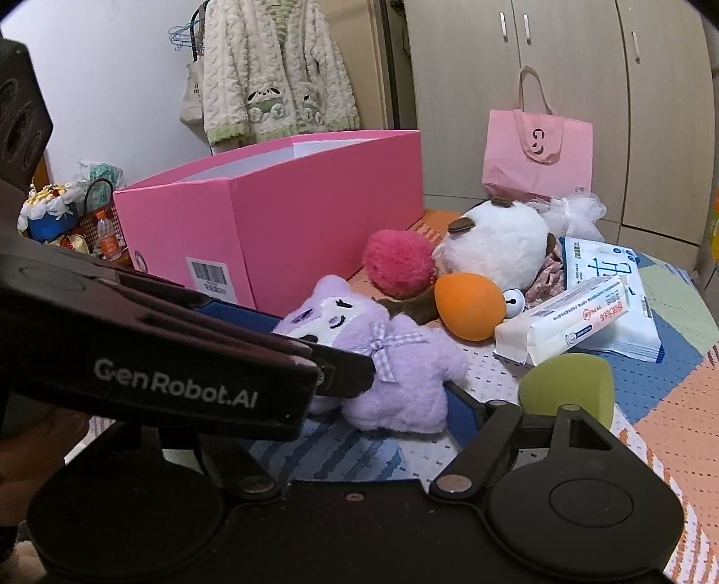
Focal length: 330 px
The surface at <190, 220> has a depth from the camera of 19 cm.
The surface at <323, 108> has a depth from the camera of 102 cm.
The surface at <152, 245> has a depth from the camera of 24 cm.
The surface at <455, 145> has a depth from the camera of 94 cm.
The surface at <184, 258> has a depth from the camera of 22 cm.
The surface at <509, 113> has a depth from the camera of 76 cm.
